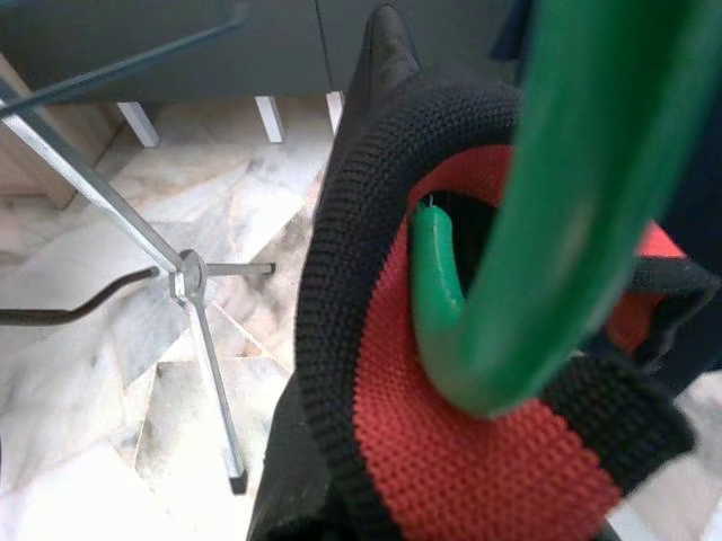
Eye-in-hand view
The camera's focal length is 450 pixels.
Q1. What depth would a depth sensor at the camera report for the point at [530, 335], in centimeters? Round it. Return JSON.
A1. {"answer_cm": 7}

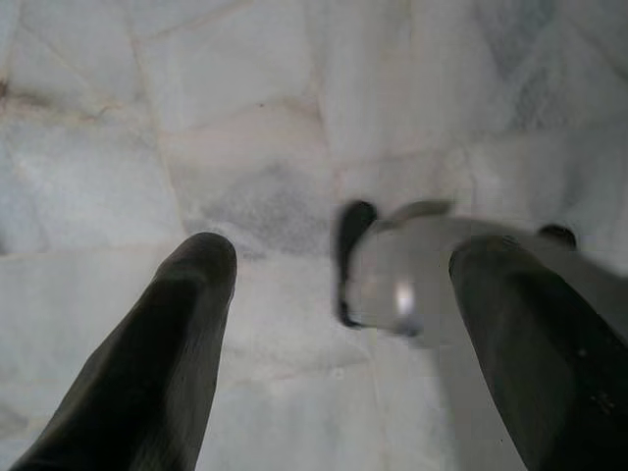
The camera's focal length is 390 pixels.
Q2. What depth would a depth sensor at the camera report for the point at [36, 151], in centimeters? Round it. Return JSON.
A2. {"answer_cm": 59}

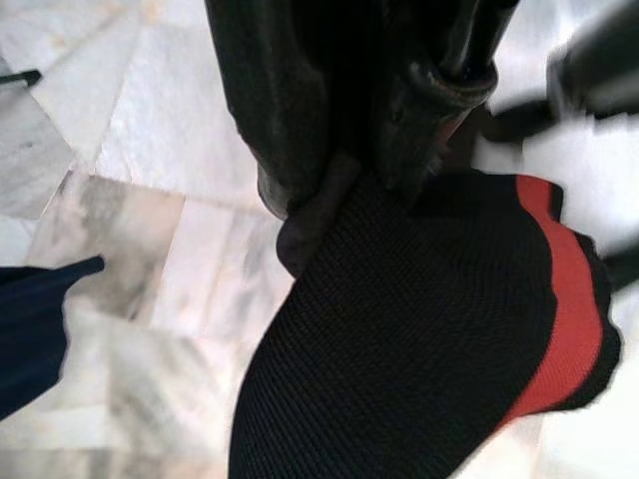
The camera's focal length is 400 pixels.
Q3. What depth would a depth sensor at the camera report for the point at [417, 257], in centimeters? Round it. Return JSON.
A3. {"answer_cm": 7}

